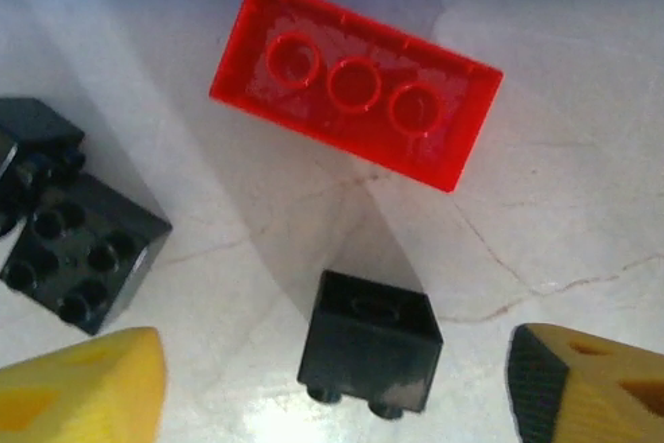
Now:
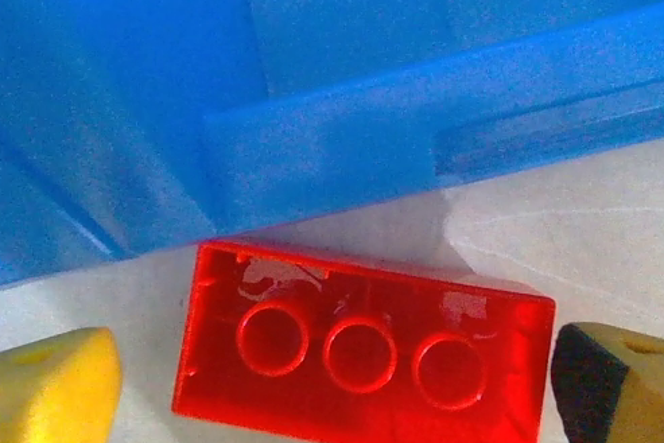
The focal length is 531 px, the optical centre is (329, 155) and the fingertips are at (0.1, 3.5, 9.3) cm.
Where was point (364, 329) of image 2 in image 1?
[361, 67]
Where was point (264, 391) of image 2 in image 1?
[276, 103]
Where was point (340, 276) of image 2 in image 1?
[351, 29]
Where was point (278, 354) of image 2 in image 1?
[293, 74]
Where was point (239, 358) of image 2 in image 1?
[263, 72]
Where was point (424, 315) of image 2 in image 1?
[406, 70]
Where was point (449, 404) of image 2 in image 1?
[409, 131]
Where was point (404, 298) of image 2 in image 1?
[395, 53]
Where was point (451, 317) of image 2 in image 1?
[425, 76]
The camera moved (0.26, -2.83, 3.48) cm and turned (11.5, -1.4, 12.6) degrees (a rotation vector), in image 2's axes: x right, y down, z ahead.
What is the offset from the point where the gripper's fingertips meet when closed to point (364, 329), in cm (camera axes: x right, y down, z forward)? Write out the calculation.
In image 1: (361, 67)
Lens distortion: small
Without the rotation = (361, 67) rotated by (-11.5, 1.4, -12.6) degrees = (365, 167)
Disparity in y = 167 − 329 = -162 px
Pixels from centre = 167 − 155 = 12 px
Depth = (focal length × move down − pixels from centre × move ahead) ÷ disparity = (531 × (-2.83) − 12 × 3.48) ÷ (-162) = (-1502.73 − 41.76) ÷ (-162) = -1544.49 ÷ (-162) = 9.5 cm
Right of the camera = (x − centre x) × depth ÷ focal length = (364 − 329) × 9.5 ÷ 531 = 0.6 cm
Down from the camera = (y − centre y) × depth ÷ focal length = (329 − 155) × 9.5 ÷ 531 = 3.1 cm
From the fingertips = (right, down, depth) − fingertips = (0.6, 3.1, 9.5) − (0.1, 3.5, 9.3) = (0.5, -0.4, 0.2) cm
Would the fingertips close on that exact spot? yes
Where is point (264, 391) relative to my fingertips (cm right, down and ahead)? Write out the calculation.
In image 1: (276, 103)
Lens distortion: small
Without the rotation = (276, 103) rotated by (-11.5, 1.4, -12.6) degrees = (291, 221)
Disparity in y = 221 − 391 = -170 px
Pixels from centre = 221 − 155 = 66 px
Depth = (focal length × move down − pixels from centre × move ahead) ÷ disparity = (531 × (-2.83) − 66 × 3.48) ÷ (-170) = (-1502.73 − 229.68) ÷ (-170) = -1732.41 ÷ (-170) = 10.2 cm
Right of the camera = (x − centre x) × depth ÷ focal length = (264 − 329) × 10.2 ÷ 531 = -1.2 cm
Down from the camera = (y − centre y) × depth ÷ focal length = (391 − 155) × 10.2 ÷ 531 = 4.5 cm
From the fingertips = (right, down, depth) − fingertips = (-1.2, 4.5, 10.2) − (0.1, 3.5, 9.3) = (-1.3, 1.0, 0.9) cm
Would the fingertips close on that exact spot? maybe
